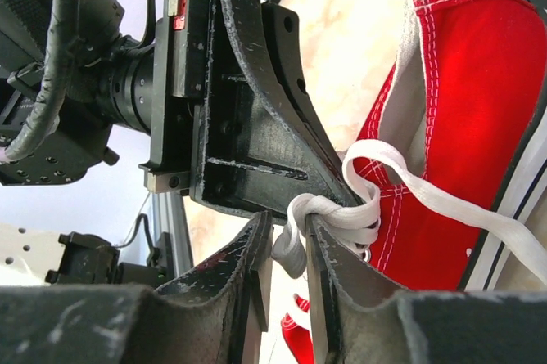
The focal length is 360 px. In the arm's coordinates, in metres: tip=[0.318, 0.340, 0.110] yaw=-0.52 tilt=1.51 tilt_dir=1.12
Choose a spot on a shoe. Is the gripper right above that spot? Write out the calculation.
Shoe: pixel (483, 104)
Going straight down, the gripper lands at: (420, 267)
Offset right in the image ≈ 0.077 m
Offset up in the image ≈ 0.028 m
Image right, in the arm's axes = (cos(yaw), sin(yaw)) = (cos(-0.52), sin(-0.52)) = (0.868, -0.497)
Image up, in the arm's axes = (-sin(yaw), cos(yaw)) = (0.497, 0.868)
Move = offset right * image right + offset up * image up = 0.077 * (0.868, -0.497) + 0.028 * (0.497, 0.868) = (0.081, -0.014) m
Target = tip + move = (0.318, 0.340) + (0.081, -0.014) = (0.399, 0.326) m
Length of the move = sqrt(0.081^2 + (-0.014)^2) = 0.082 m
Lined up (within 0.02 m)? 0.082 >= 0.02, so no
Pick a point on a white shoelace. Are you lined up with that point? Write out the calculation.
White shoelace: pixel (348, 220)
Going straight down, the gripper lands at: (420, 267)
Offset right in the image ≈ 0.021 m, ignoring height (the point only appears left of the landing spot because of the viewpoint)
Offset up in the image ≈ -0.004 m
Image right, in the arm's axes = (cos(yaw), sin(yaw)) = (cos(-0.52), sin(-0.52)) = (0.868, -0.497)
Image up, in the arm's axes = (-sin(yaw), cos(yaw)) = (0.497, 0.868)
Move = offset right * image right + offset up * image up = 0.021 * (0.868, -0.497) + (-0.004) * (0.497, 0.868) = (0.016, -0.014) m
Target = tip + move = (0.318, 0.340) + (0.016, -0.014) = (0.334, 0.326) m
Length of the move = sqrt(0.016^2 + (-0.014)^2) = 0.021 m
Lined up (within 0.02 m)? 0.021 >= 0.02, so no
